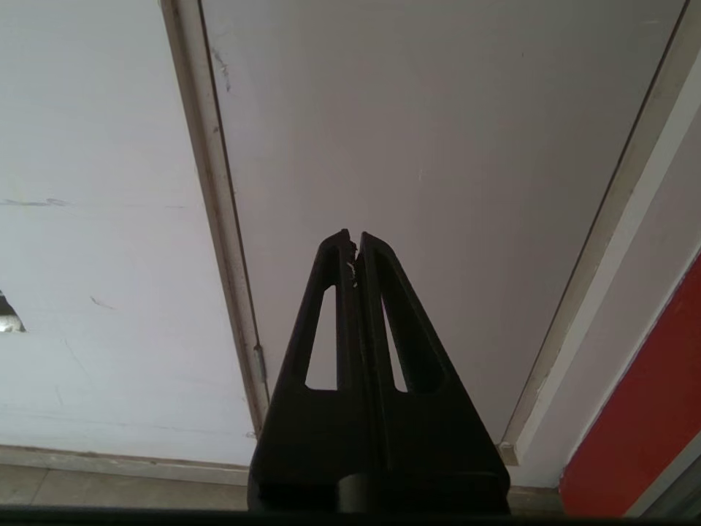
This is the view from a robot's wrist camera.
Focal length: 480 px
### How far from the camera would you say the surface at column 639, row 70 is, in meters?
0.544 m or so.

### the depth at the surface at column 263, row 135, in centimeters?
It's about 60.8 cm away.

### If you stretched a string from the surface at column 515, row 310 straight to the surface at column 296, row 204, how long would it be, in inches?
roughly 15.5 in

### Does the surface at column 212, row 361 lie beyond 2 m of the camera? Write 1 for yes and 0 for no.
0

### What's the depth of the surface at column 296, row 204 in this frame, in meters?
Looks like 0.674 m.

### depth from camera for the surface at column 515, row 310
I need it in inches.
The surface at column 515, row 310 sits about 31.0 in away.

